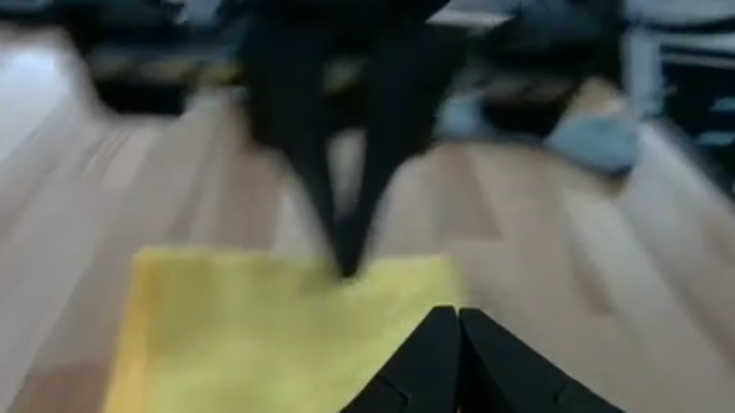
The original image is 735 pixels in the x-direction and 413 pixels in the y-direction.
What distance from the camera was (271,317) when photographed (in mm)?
256

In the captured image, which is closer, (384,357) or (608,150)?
(384,357)

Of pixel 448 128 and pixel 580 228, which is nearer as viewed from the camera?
pixel 580 228

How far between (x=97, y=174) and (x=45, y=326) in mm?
129

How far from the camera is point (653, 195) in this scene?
38.3cm

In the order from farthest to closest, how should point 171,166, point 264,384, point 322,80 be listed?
point 171,166, point 264,384, point 322,80

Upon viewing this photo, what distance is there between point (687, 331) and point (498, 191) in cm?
14.7

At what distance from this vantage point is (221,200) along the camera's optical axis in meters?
0.340

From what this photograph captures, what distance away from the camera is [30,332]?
245 millimetres

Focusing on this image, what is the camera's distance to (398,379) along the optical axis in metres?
0.071

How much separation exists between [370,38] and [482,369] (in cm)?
14.1

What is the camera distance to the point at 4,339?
0.790 feet

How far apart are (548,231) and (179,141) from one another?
0.253 meters

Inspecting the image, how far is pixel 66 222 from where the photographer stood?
312 mm

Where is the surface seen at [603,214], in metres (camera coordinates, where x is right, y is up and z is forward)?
(0.156, -0.005, 0.357)

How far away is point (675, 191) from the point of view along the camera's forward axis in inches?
15.35

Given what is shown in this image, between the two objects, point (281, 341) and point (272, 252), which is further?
point (272, 252)

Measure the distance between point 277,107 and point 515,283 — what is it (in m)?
0.165

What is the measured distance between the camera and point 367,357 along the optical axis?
24.0 cm

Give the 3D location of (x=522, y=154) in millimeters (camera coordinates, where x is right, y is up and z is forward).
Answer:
(119, 40, 422)

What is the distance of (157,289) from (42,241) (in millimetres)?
75

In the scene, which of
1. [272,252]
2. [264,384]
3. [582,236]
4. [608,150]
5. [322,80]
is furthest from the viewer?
[608,150]

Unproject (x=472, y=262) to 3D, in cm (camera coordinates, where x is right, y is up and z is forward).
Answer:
(5.9, -3.1, 30.6)
